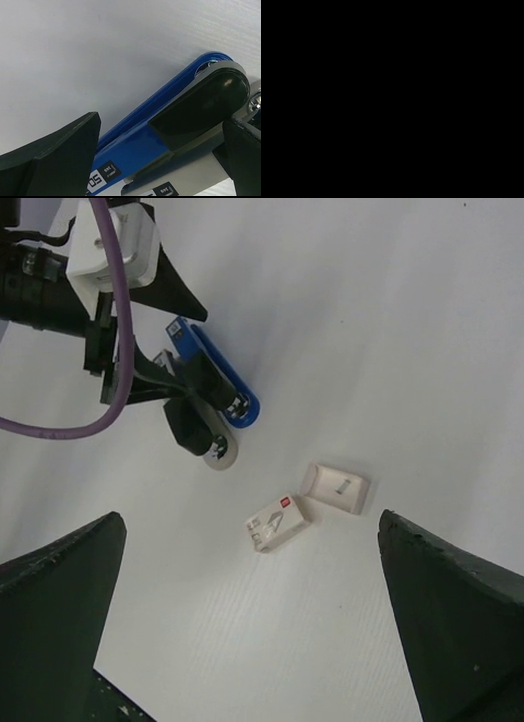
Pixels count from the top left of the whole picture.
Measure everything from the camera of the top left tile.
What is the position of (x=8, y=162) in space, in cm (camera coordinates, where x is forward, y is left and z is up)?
(8.1, 3.8, -2.0)

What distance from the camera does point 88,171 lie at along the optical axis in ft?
0.441

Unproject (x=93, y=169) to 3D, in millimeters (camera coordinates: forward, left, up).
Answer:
(175, 26, -51)

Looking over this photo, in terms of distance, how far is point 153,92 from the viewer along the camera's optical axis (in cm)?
19.6

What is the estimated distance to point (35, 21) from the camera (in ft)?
0.647

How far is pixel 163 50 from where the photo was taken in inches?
7.37

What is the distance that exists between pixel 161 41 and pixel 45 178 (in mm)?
133

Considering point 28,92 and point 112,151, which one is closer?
point 112,151

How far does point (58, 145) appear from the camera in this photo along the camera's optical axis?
0.099 m

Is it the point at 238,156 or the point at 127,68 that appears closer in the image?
the point at 238,156

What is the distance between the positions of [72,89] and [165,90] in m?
0.077

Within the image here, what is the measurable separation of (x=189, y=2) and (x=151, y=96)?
8.0 centimetres

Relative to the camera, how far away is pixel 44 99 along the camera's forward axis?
0.693ft

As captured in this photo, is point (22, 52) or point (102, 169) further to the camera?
point (22, 52)

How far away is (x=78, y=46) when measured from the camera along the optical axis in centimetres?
19.6

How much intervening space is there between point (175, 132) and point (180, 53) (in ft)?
0.229

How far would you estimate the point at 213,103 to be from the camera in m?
0.136
